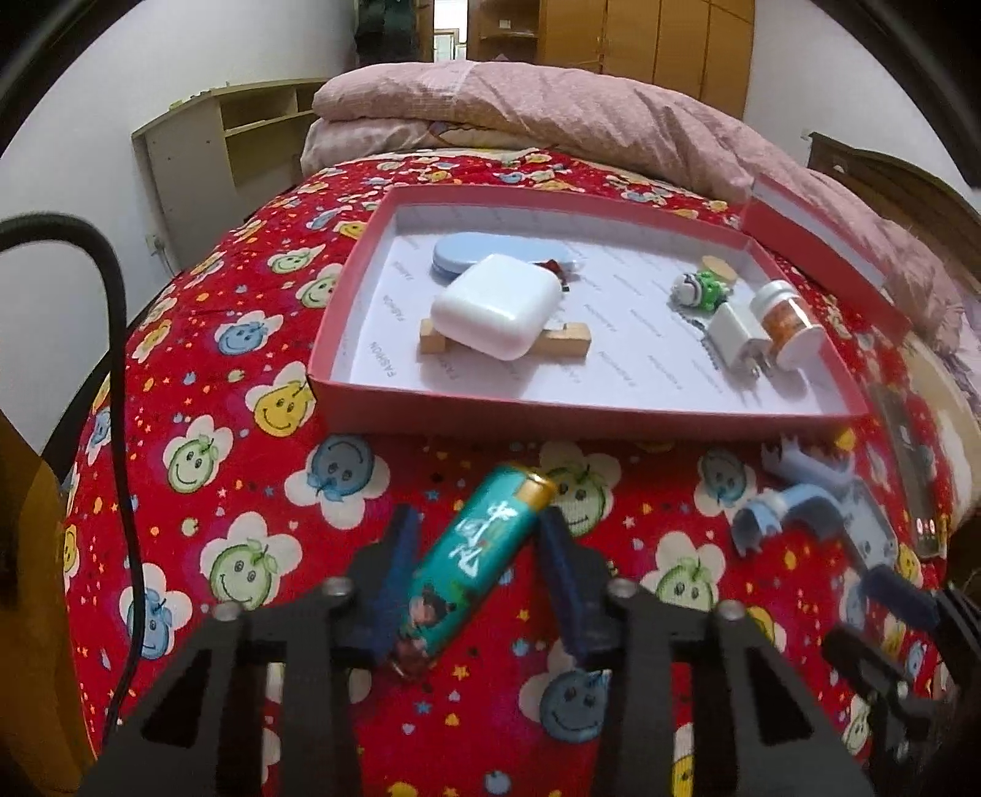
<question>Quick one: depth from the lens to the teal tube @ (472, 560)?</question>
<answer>10.6 cm</answer>
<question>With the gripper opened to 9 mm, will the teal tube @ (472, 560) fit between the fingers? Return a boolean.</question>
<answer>False</answer>
